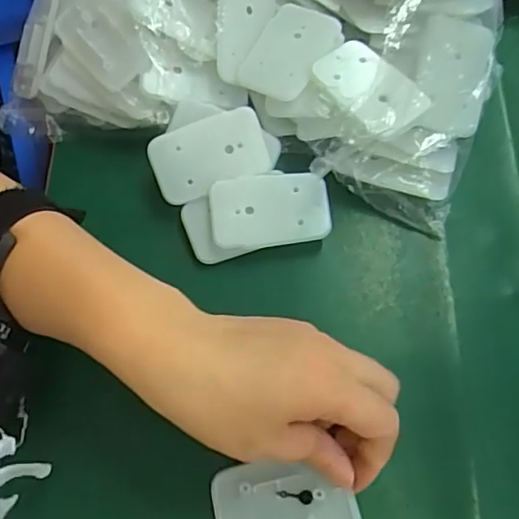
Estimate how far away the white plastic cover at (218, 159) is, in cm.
33.1
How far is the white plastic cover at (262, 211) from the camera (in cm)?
32.2
